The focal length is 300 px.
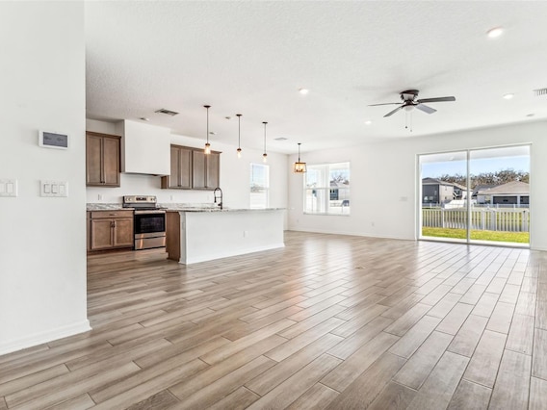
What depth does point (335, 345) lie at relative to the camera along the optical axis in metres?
2.25

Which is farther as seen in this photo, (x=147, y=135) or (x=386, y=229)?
(x=386, y=229)

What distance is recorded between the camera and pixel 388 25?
293 centimetres

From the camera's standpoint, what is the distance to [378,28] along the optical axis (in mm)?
2975

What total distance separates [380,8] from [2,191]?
3408 millimetres

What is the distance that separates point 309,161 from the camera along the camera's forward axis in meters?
10.6

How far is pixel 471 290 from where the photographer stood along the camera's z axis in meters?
3.66

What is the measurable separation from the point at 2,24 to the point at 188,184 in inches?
226

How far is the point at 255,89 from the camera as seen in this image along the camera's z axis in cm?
467

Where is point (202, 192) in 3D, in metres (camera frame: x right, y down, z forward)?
(-2.03, -0.37, 8.55)

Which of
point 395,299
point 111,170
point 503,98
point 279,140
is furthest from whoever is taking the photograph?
point 279,140

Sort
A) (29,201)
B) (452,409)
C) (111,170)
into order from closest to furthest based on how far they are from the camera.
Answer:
(452,409), (29,201), (111,170)

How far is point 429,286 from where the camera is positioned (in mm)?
3822

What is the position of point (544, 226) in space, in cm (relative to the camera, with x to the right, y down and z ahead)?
(598, 48, 651)

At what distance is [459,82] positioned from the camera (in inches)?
172

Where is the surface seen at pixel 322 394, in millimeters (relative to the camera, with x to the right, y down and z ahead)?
(276, 1073, 1684)

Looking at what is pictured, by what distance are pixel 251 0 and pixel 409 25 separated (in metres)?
1.57

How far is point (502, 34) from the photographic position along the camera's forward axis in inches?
121

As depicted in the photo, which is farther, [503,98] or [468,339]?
[503,98]

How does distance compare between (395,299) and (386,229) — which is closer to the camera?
(395,299)

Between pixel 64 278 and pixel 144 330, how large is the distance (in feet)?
2.56

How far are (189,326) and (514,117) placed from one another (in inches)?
295

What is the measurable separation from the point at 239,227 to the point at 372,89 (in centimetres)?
347
